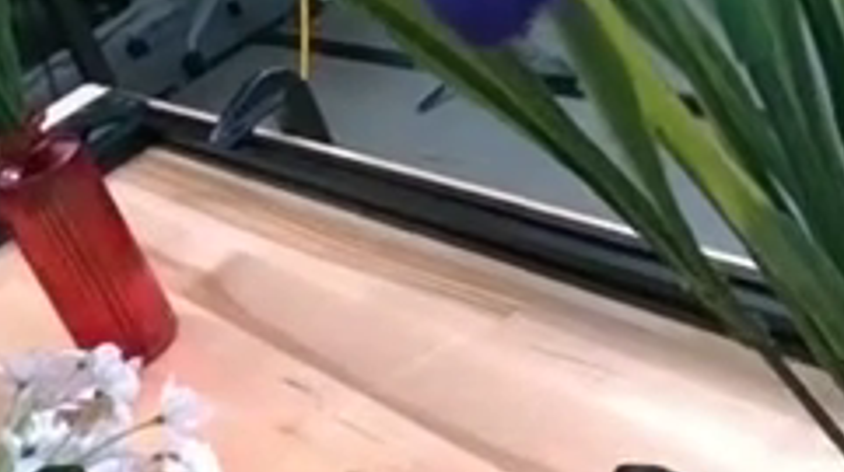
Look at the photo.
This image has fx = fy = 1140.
3.4 cm of clearance, enough for the red vase near column 61, row 218? Reply YES or NO. NO
Sanity check: how long is the red vase near column 61, row 218 really? In centimeters, please. Answer in a sentence. From one end to the other, the red vase near column 61, row 218 is roughly 12.0 cm.
distance camera the red vase near column 61, row 218
In centimeters, please. Answer in a sentence. The camera sees the red vase near column 61, row 218 at a depth of 52.4 cm.
